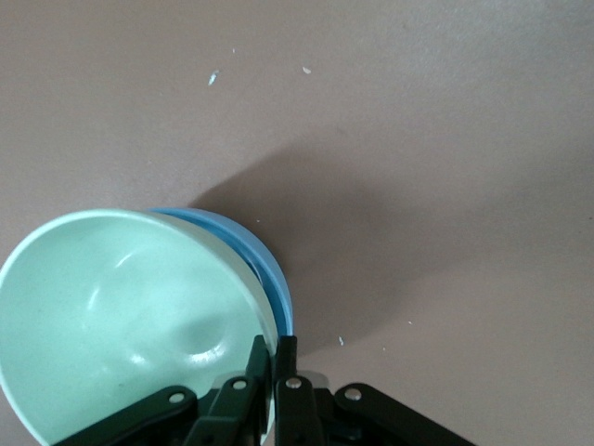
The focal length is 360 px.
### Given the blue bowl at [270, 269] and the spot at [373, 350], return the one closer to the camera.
the blue bowl at [270, 269]

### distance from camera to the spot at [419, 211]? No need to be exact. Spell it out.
eight inches

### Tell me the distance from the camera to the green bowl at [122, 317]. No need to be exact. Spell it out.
seven inches

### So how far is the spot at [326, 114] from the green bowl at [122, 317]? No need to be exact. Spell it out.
six inches

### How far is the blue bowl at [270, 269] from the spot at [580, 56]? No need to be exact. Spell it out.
seven inches

